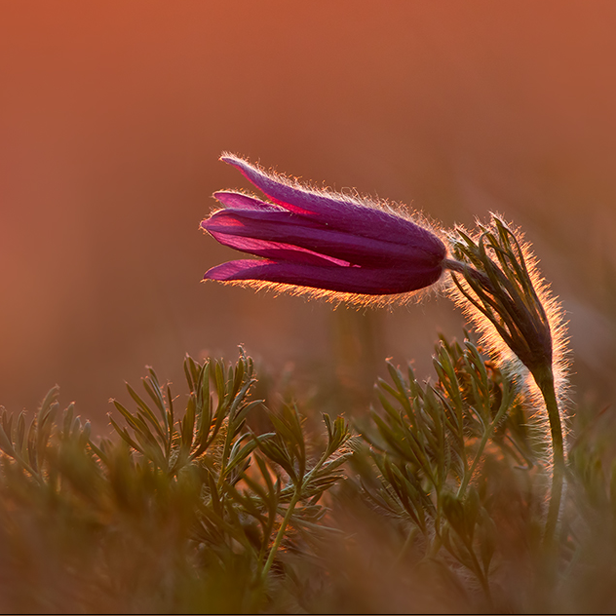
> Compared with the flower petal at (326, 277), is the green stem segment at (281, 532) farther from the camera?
No
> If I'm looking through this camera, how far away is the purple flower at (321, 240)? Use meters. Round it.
Approx. 0.20 m
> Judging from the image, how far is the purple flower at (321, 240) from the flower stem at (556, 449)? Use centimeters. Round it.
Approx. 5 cm
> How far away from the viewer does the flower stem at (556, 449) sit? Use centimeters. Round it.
Approx. 18 cm
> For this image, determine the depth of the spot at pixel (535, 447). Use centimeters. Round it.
Approx. 21 cm
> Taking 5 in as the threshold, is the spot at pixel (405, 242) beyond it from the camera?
Yes
